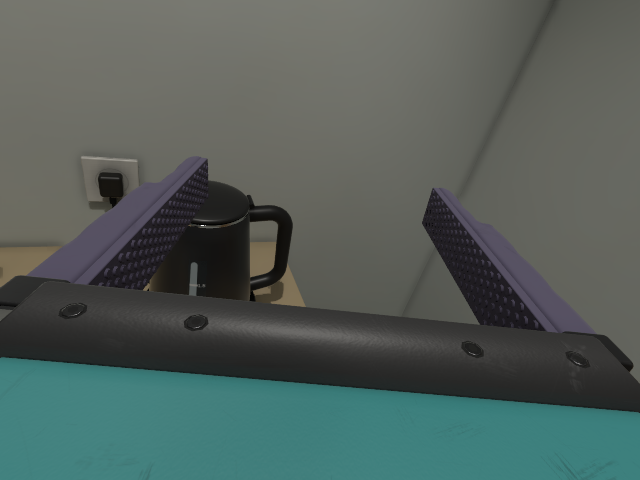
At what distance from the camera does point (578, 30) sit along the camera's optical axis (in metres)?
0.66

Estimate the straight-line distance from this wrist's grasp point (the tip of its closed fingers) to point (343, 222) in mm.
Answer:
654

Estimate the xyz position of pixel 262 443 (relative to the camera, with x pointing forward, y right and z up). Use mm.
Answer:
(51, -8, -30)

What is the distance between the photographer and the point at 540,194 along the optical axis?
28.95 inches

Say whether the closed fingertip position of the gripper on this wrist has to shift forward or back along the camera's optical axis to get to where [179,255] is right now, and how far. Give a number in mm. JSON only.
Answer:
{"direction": "forward", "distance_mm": 252}

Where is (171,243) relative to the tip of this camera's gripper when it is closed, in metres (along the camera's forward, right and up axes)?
(-0.053, -0.065, -0.030)

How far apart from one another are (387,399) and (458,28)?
0.79 meters

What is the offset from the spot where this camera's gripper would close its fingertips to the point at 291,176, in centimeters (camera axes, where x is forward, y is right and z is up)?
(52.9, -6.0, 10.5)

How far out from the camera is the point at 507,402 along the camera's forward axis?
65mm

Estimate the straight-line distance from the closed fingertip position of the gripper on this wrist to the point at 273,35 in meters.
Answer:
0.48

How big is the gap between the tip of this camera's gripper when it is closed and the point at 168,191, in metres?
0.09

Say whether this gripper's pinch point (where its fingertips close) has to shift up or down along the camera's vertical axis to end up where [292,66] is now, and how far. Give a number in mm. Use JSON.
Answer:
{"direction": "up", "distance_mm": 273}

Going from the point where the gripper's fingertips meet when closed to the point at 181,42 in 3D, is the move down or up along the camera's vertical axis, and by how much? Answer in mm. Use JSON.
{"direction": "up", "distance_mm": 274}

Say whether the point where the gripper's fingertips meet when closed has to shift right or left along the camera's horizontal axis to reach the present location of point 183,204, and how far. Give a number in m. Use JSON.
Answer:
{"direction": "left", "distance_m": 0.063}

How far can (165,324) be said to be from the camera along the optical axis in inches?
2.75

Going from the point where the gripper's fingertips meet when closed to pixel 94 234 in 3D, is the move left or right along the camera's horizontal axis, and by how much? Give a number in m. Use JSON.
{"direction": "left", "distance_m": 0.073}

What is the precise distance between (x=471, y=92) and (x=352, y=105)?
281 mm

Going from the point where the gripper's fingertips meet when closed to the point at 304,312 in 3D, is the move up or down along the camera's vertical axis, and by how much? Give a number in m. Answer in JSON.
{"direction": "down", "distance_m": 0.044}

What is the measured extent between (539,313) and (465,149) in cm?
83.1

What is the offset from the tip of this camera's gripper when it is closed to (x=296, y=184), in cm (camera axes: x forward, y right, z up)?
(54.4, -5.0, 9.0)
